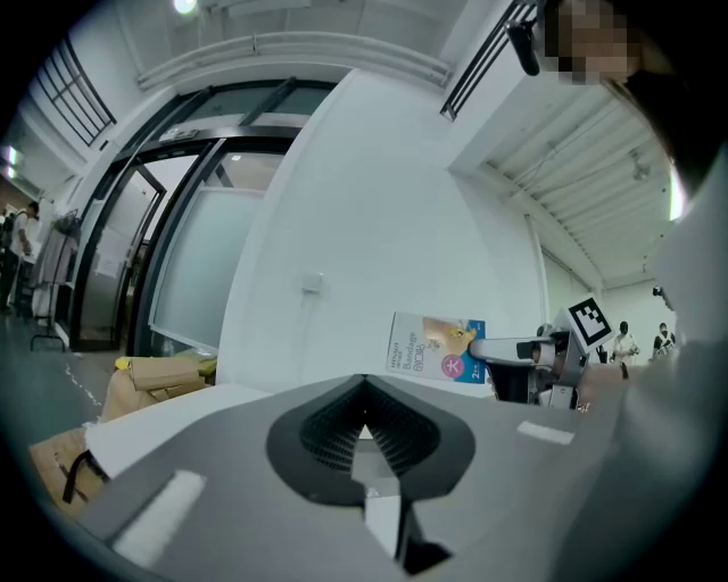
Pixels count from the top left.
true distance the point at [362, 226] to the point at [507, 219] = 1414 millimetres
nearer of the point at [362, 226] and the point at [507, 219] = the point at [362, 226]
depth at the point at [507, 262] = 1107 millimetres
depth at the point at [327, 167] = 940 millimetres
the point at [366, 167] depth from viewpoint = 997 millimetres
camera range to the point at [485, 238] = 1090 millimetres
